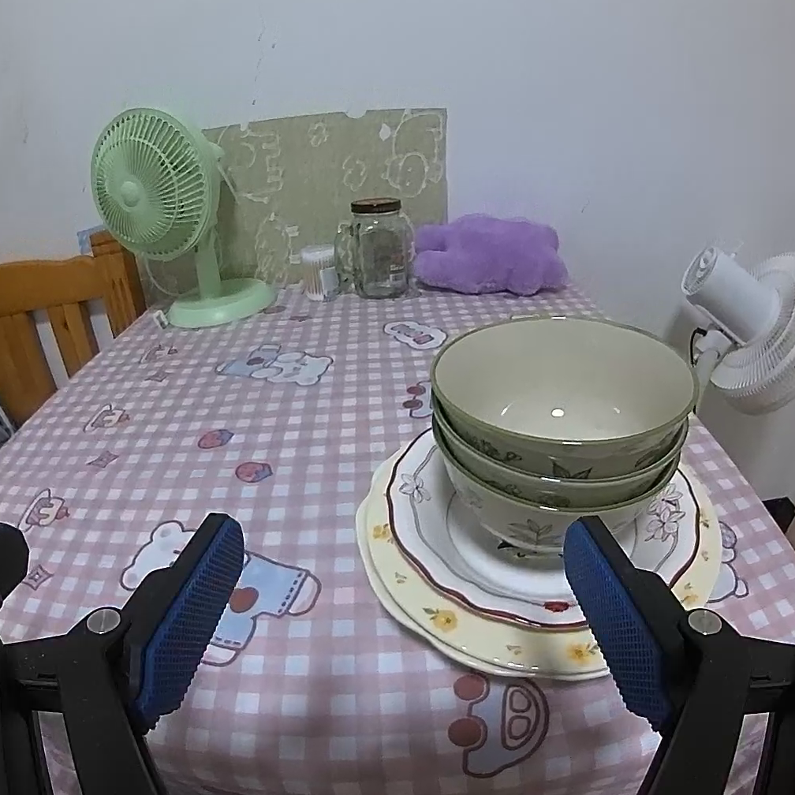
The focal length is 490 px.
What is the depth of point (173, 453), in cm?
39.2
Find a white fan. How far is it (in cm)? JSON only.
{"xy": [776, 316], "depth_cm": 58.8}
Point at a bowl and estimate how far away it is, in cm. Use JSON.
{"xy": [561, 397], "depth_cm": 26.8}
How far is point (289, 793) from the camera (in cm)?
16.4
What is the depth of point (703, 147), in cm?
66.6
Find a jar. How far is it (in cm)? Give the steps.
Location: (373, 244)
Endpoints: (337, 248), (412, 248)
Apparent size = 412 - 337 = 75 px
Real size ~ 11.0 cm
Depth = focal length * real size / apparent size = 490 * 11.0 / 75 = 71.9 cm
